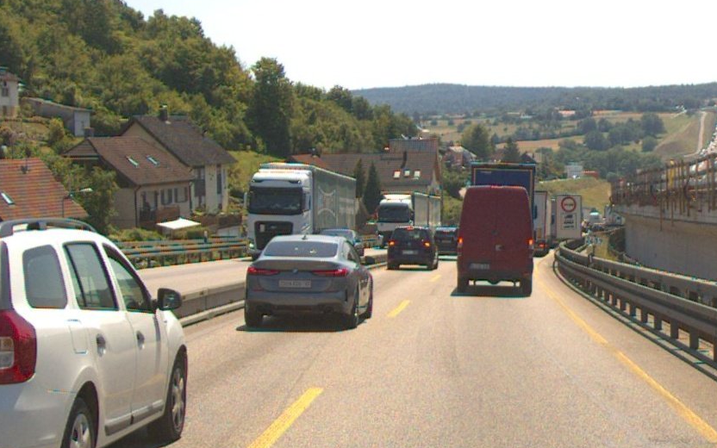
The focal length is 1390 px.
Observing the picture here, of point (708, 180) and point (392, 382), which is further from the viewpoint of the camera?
point (708, 180)

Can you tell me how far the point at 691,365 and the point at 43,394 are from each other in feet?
37.3

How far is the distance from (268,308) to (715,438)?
11603mm

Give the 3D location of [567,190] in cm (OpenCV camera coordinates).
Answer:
(828, -124, 5474)

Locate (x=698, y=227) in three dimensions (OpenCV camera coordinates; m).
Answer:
(12.76, 0.13, 51.45)

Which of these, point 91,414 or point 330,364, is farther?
point 330,364

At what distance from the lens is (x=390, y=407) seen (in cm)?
1240

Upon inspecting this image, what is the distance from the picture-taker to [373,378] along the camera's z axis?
14.7 m

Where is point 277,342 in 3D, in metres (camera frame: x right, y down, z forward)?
(-1.12, 1.57, 19.50)

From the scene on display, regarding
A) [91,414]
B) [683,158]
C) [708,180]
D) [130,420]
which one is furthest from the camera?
[683,158]

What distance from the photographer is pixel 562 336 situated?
71.3 feet

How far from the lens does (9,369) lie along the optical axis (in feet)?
21.6

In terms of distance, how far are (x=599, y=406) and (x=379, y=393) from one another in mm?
2147

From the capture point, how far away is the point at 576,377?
15128 millimetres

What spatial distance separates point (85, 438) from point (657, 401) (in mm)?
6869

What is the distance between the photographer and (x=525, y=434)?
10733 mm

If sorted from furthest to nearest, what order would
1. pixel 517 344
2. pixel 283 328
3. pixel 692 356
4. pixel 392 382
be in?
pixel 283 328 → pixel 517 344 → pixel 692 356 → pixel 392 382

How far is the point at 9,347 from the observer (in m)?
6.58

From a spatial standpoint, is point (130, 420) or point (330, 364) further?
point (330, 364)

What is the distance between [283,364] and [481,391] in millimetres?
3262

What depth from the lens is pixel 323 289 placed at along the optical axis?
21290 millimetres

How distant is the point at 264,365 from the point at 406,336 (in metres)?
4.93

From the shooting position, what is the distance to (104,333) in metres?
8.12
